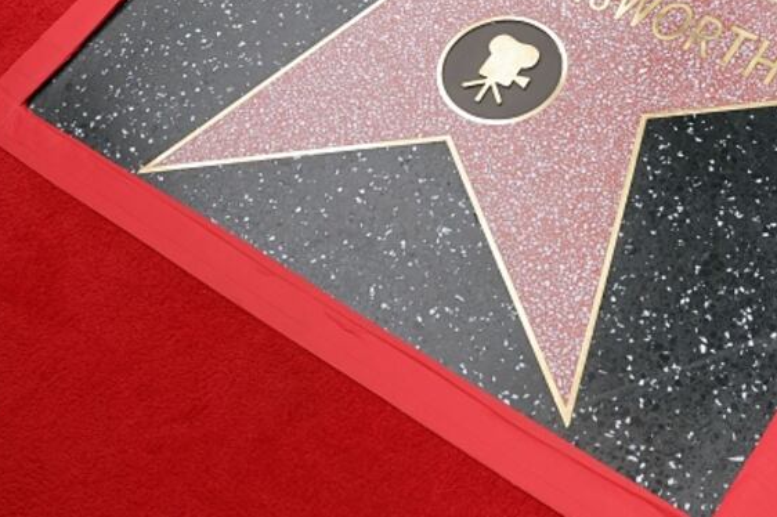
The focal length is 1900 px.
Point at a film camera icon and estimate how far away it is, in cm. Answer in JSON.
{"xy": [503, 67], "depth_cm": 187.1}
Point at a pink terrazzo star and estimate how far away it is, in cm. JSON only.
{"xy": [593, 26], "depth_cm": 188.2}
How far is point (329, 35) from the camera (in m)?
1.924
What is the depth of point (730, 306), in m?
1.706
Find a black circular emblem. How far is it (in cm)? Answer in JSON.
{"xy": [502, 69], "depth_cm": 187.0}
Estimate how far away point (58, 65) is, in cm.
195.9
